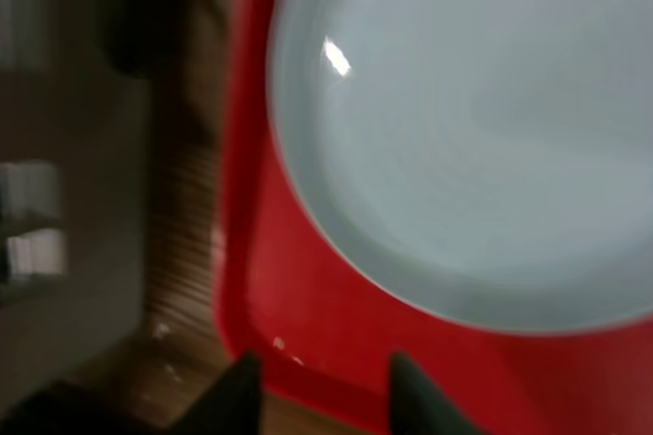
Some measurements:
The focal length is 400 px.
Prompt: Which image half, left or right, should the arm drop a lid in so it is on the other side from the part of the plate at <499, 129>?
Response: left

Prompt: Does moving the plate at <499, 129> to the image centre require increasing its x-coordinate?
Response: no

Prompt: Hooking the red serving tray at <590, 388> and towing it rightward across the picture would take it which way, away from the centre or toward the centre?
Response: away from the centre

